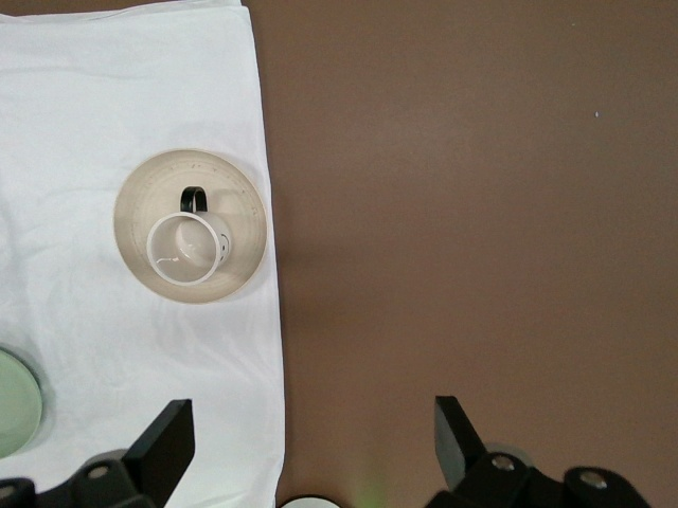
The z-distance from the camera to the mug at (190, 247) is 61.4 cm.
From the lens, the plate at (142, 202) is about 59.9 cm away.
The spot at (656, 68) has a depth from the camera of 57.1 cm.
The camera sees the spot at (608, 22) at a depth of 56.2 cm.
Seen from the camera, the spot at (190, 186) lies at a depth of 55.6 cm.
